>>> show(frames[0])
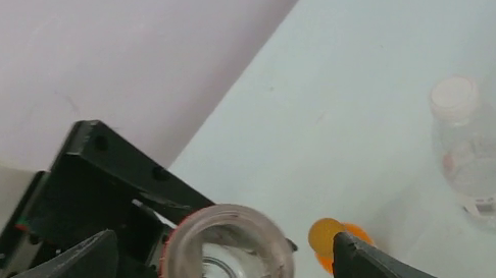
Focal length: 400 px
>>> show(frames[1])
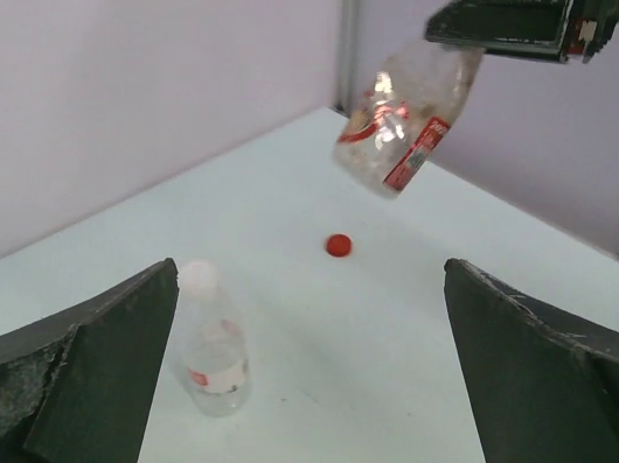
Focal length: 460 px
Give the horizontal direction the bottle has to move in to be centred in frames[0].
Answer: Left.
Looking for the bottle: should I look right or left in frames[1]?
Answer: Left.
